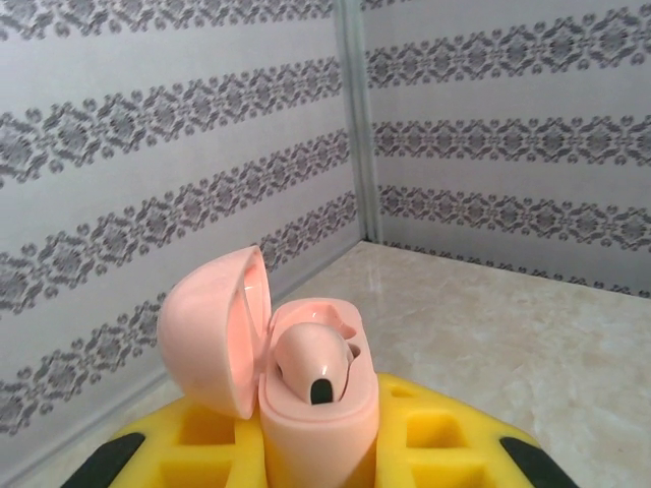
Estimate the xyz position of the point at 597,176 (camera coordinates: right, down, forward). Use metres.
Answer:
(0.420, -0.107, 0.595)

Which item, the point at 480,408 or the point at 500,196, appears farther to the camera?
the point at 500,196

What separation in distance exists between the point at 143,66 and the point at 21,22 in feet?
0.415

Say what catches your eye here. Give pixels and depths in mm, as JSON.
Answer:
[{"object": "open pink case", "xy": [314, 426], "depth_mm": 59}]

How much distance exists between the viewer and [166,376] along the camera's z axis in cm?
58.2

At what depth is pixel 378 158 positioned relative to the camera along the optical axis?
838 mm

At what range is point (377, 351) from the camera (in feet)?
1.803

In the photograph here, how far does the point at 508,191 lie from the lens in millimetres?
694

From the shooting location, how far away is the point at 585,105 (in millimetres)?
568

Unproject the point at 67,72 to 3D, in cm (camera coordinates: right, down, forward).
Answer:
(-28.1, -19.6, 44.3)

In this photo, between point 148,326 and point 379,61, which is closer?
point 148,326

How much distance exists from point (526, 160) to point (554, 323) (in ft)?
0.891

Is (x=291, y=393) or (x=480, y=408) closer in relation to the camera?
(x=291, y=393)

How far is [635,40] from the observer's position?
0.506 metres

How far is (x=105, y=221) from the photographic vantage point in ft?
1.638

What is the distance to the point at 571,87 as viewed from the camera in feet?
1.872

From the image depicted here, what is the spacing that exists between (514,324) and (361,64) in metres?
0.539

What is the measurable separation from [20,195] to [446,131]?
0.644 meters
